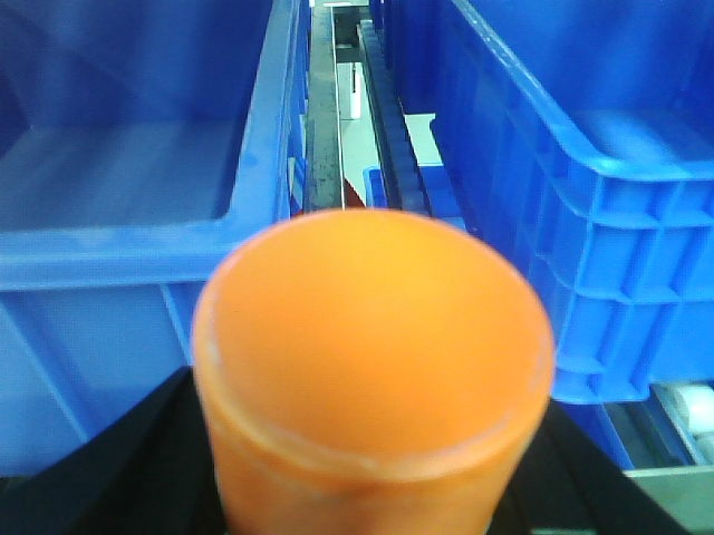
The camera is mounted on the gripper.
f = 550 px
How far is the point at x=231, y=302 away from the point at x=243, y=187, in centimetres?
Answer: About 15.3 centimeters, straight-line.
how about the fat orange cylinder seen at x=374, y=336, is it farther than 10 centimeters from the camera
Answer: No
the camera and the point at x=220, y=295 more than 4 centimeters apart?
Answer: Yes
